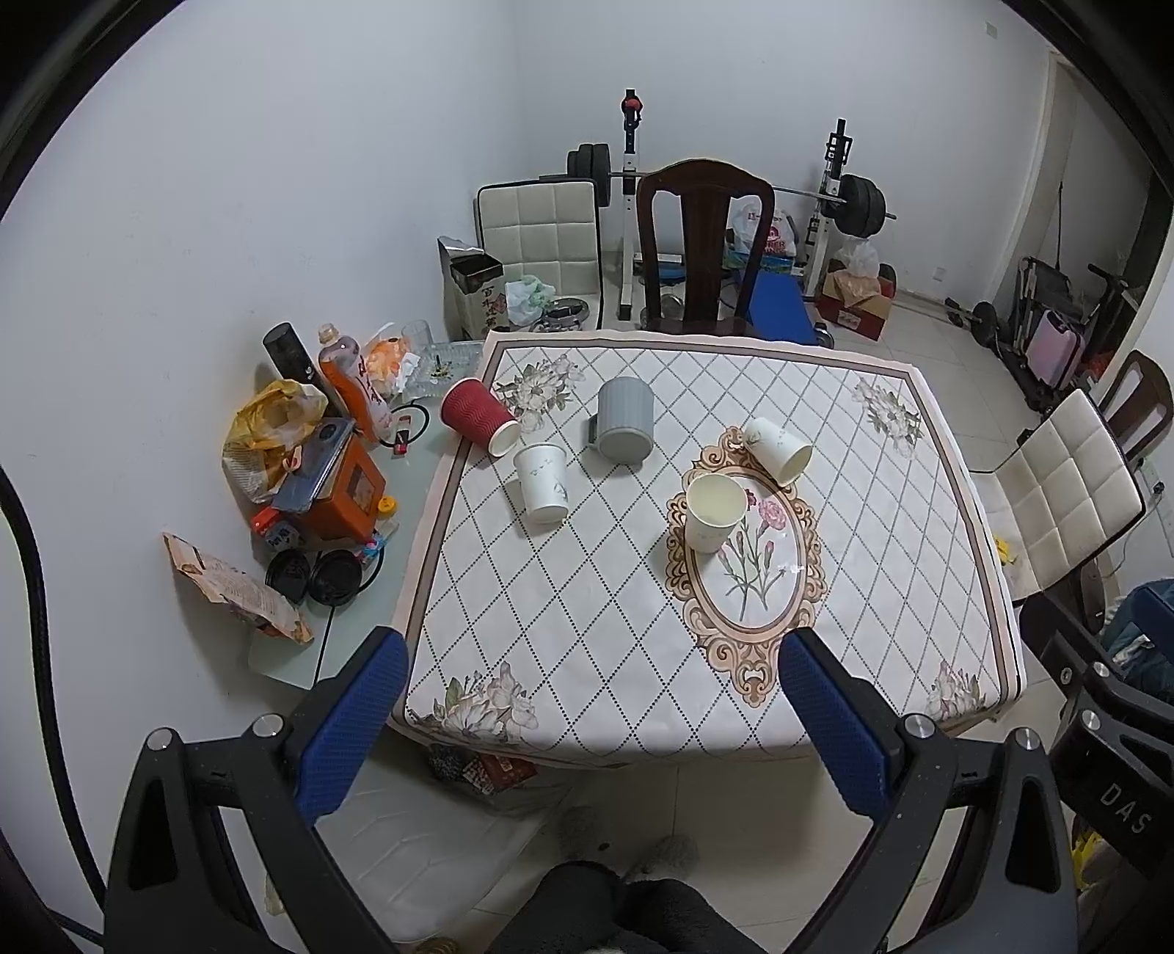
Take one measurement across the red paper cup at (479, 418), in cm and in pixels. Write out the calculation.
Actual size ≈ 7.4 cm
Edges: (462, 436), (497, 400)
Size in pixels = √((497 - 462)² + (436 - 400)²) = 50 px
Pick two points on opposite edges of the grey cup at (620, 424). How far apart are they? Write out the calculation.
Actual size ≈ 12.5 cm
Edges: (620, 462), (622, 376)
Size in pixels = √((622 - 620)² + (462 - 376)²) = 86 px
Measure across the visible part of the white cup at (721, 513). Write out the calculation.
Actual size ≈ 6.9 cm
Edges: (686, 512), (744, 514)
Size in pixels = √((744 - 686)² + (514 - 512)²) = 58 px
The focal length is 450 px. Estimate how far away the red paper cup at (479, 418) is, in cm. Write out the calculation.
Depth = focal length × actual size / size in pixels = 450 × 7.4 / 50 = 66.6 cm
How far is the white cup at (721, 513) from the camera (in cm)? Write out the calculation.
Depth = focal length × actual size / size in pixels = 450 × 6.9 / 58 = 53.5 cm
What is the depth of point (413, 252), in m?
0.947
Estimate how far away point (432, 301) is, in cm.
110.8
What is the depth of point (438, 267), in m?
1.101
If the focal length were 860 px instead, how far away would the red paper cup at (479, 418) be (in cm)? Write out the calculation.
Depth = focal length × actual size / size in pixels = 860 × 7.4 / 50 = 127.3 cm
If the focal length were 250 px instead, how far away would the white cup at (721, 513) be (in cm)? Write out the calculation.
Depth = focal length × actual size / size in pixels = 250 × 6.9 / 58 = 29.7 cm
